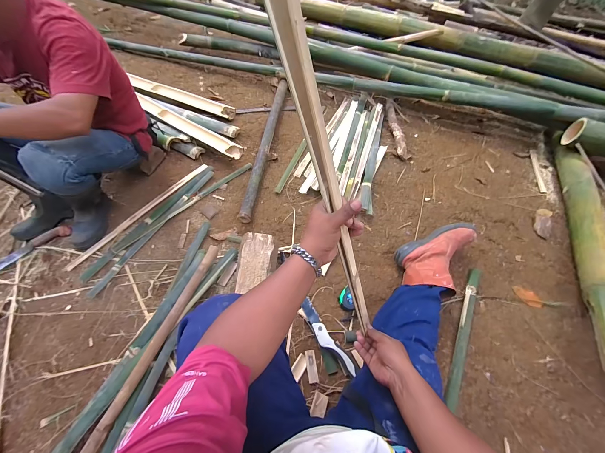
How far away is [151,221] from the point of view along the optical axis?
106.2 centimetres

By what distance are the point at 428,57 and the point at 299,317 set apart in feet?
5.76

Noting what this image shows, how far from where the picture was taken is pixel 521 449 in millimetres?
707

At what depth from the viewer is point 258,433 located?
0.39m

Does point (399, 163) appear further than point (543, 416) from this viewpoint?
Yes

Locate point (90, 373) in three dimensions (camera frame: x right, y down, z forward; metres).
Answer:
(-0.660, 0.459, 0.798)

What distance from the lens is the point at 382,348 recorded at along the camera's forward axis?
1.720ft

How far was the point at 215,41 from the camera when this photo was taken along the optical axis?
176.2 centimetres

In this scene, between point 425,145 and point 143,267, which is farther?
point 425,145

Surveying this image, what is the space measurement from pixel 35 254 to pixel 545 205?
214.6cm

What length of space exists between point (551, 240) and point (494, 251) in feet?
0.82

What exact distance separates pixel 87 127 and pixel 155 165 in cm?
48.7

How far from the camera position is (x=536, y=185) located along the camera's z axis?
1.23 m

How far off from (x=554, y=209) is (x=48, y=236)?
6.979 feet

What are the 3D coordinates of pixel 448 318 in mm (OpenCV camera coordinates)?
(501, 317, 879)

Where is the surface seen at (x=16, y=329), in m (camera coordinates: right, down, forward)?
(-0.960, 0.347, 0.862)

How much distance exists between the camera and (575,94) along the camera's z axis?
1.45 metres

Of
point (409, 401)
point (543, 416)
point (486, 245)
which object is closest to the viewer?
point (409, 401)

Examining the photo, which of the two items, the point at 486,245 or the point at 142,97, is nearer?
the point at 486,245

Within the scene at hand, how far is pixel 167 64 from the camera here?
1.79 meters

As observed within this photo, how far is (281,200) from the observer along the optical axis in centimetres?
110.8

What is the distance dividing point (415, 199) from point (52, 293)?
4.768 ft

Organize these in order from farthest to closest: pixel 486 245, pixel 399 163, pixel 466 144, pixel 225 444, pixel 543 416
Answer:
pixel 466 144, pixel 399 163, pixel 486 245, pixel 543 416, pixel 225 444
